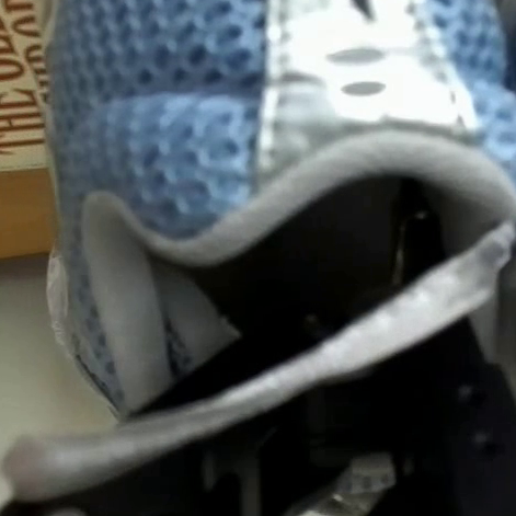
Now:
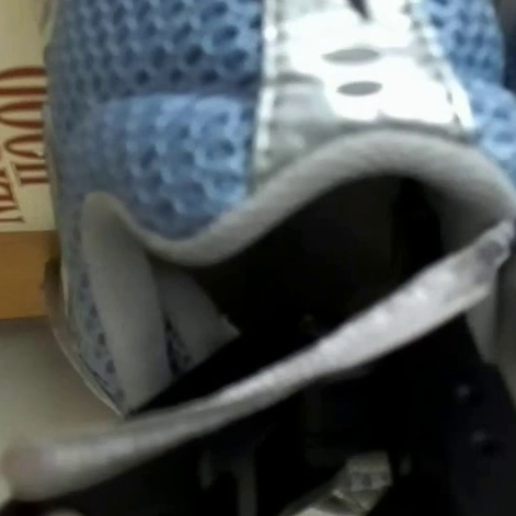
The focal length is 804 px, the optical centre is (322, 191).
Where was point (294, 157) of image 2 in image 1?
moved
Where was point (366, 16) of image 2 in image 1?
moved
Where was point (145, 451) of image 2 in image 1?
on the gripper
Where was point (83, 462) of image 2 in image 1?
on the gripper
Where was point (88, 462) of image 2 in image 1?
on the gripper
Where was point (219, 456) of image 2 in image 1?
on the gripper
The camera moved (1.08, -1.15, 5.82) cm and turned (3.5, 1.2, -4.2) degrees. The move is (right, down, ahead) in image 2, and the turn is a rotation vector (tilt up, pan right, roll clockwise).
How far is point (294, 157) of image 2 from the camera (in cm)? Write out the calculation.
Match in image 1: it moved, so can't triangulate
Estimated depth ≈ 9.0 cm
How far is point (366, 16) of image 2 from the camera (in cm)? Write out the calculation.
Match in image 1: it moved, so can't triangulate
Estimated depth ≈ 9.5 cm
